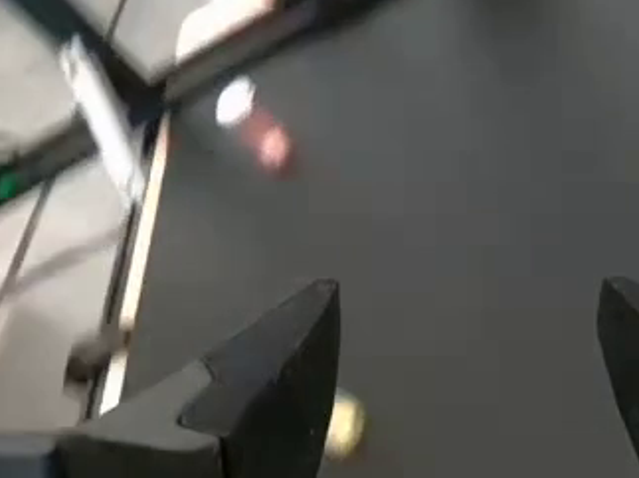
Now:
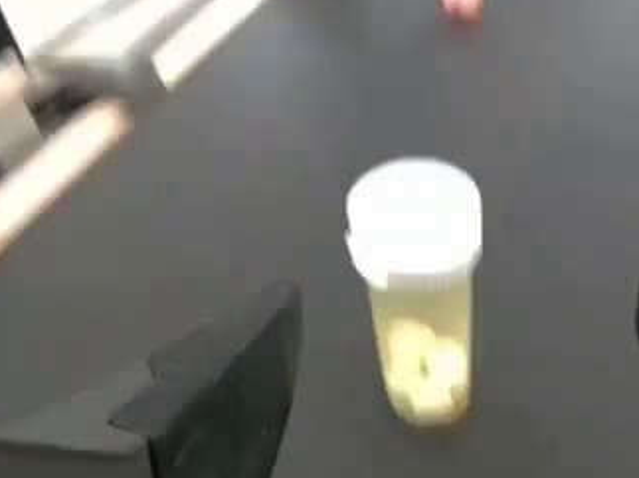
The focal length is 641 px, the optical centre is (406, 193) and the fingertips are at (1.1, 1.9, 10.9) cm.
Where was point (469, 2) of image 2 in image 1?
[280, 150]
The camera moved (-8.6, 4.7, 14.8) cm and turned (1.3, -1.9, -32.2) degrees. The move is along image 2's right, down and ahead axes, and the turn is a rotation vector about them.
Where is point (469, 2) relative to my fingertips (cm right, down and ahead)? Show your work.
In image 1: (280, 150)
Lens distortion: small
With the camera's turn undone = (280, 150) rotated by (-1.3, 1.9, 32.2) degrees = (339, 110)
Parallax in x = 339 - 469 = -130 px
Pixels from centre = 339 - 406 = -67 px
Depth = (focal length · move right - pixels from centre · move ahead) / parallax = (641 · (-8.6) - (-67) · 14.8) / (-130) = (-5512.6 - (-991.6)) / (-130) = -4521 / (-130) = 34.8 cm
Right of the camera = (x - centre x) · depth / focal length = (469 - 406) · 34.8 / 641 = 3.4 cm
Down from the camera = (y - centre y) · depth / focal length = (2 - 193) · 34.8 / 641 = -10.4 cm
Offset = (right, down, depth) - fingertips = (3.4, -10.4, 34.8) - (1.1, 1.9, 10.9) = (2.3, -12.3, 23.9) cm
Between the fingers? no
